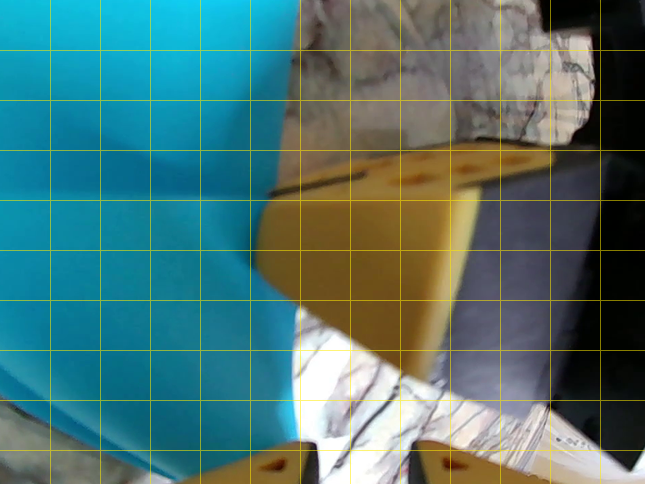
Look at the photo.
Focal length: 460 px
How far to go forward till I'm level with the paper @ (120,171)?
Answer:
0.6 cm.
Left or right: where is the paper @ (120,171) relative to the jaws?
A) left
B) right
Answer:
A
